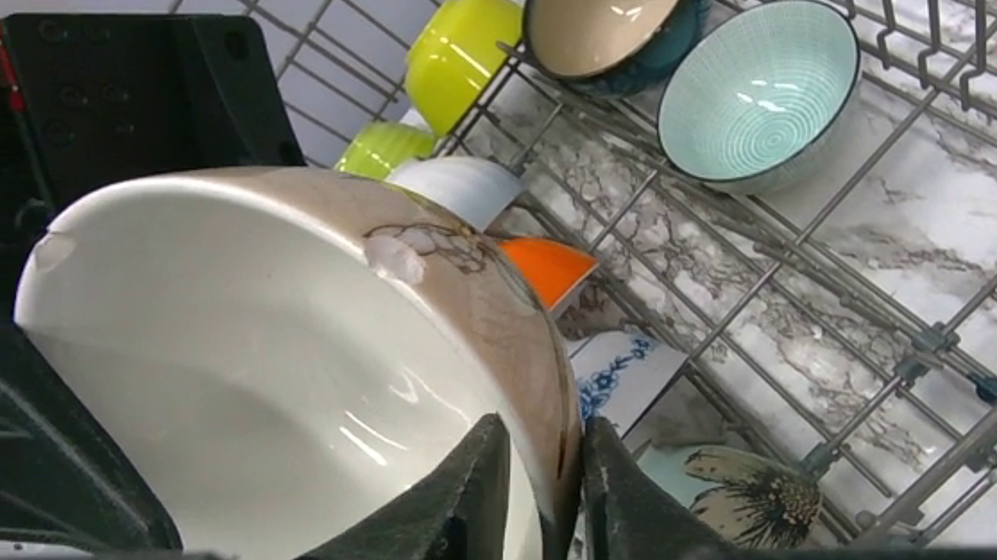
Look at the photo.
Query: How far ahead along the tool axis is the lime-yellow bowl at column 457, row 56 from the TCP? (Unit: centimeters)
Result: ~37.4 centimeters.
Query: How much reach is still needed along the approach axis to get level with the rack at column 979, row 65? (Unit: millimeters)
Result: ~277 millimeters.
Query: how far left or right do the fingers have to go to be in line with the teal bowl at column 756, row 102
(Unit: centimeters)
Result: Right: 11.5 centimeters.
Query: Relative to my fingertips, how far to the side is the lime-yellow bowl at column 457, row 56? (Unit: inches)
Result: Left: 2.8 inches.
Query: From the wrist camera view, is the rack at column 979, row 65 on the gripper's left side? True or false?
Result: False.
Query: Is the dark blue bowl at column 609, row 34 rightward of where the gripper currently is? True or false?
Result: True.
